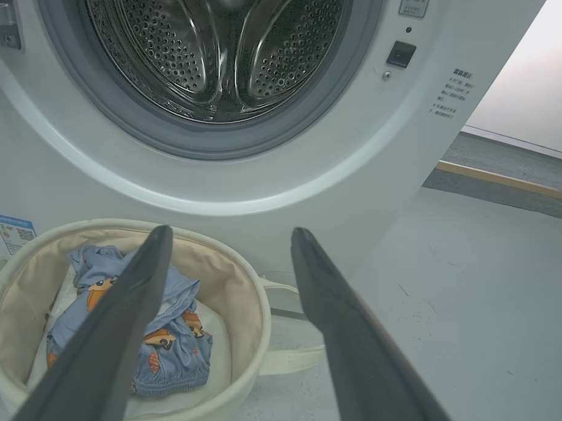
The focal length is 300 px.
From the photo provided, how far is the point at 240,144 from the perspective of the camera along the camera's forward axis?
0.367 m

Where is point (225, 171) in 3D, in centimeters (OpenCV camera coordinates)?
(-7.4, -5.2, 39.5)

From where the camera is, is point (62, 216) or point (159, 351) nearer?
point (159, 351)

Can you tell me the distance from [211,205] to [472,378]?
61.4 centimetres

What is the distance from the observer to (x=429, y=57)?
306mm

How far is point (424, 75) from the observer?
0.315 metres

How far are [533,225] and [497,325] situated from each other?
2.121ft

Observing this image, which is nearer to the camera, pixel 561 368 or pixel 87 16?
pixel 87 16

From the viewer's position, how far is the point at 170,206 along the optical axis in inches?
16.07

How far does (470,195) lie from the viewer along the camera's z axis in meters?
1.260

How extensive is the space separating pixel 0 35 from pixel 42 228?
28.3cm

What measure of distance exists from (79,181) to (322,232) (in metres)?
0.343

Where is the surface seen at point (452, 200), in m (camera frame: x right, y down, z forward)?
(0.621, -0.038, 1.190)

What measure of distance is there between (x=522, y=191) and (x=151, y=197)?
1370 mm

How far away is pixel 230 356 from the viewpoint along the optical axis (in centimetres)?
39.8

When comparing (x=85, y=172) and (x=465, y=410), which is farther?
(x=465, y=410)

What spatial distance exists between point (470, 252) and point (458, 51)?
2.715ft

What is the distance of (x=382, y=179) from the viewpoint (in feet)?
1.267

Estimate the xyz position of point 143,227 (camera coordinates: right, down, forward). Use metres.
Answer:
(-0.195, 0.024, 0.407)

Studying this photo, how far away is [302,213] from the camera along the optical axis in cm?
41.9

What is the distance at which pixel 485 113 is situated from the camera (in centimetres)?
137.4

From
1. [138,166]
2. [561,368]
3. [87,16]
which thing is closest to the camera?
[87,16]

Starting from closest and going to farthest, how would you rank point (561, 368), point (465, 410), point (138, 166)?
point (138, 166) < point (465, 410) < point (561, 368)
